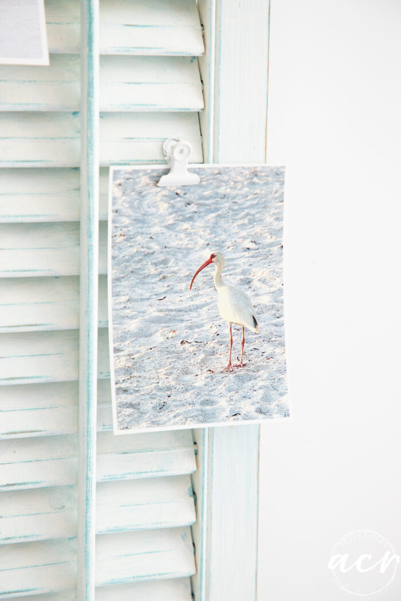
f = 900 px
gripper opening for the beach photograph at pixel column 196, row 299: 3.9 inches
object length the beach photograph at pixel column 196, row 299: 5.9 inches
